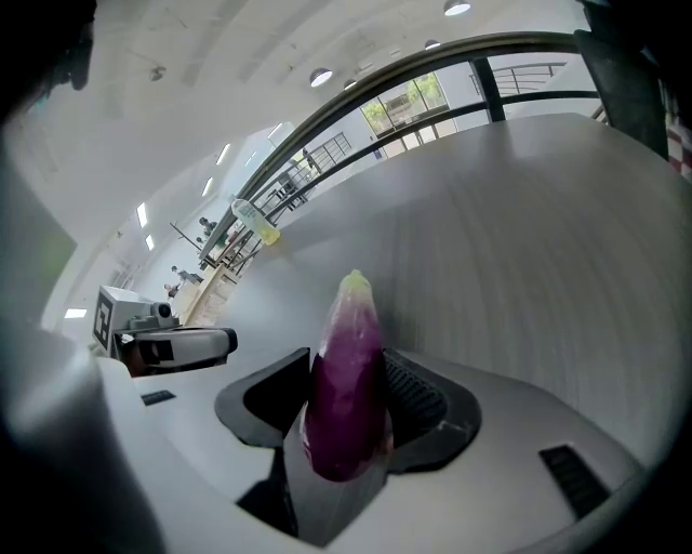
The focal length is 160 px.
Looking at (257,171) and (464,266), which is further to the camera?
(257,171)

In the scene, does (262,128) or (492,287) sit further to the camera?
(262,128)

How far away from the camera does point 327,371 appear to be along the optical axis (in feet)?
0.28

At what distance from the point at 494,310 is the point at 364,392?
10.9cm

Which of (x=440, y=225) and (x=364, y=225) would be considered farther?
(x=364, y=225)

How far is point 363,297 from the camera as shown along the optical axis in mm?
116

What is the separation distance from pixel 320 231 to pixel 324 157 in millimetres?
5545

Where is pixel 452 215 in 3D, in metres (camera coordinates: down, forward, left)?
(-0.064, 0.175, -0.131)

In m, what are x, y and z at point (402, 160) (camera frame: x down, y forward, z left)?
(-0.288, 0.376, -0.151)

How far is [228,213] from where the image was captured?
1006mm

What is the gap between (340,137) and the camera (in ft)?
16.61

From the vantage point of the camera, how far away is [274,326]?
237 mm

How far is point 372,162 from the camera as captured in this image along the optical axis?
5874mm

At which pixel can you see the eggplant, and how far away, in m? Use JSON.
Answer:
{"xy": [348, 378], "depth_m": 0.083}

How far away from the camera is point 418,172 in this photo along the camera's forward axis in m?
0.29

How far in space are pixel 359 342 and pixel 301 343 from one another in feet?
0.38

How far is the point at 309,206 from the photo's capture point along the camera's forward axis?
1.898ft

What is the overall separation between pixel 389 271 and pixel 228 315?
0.46 metres
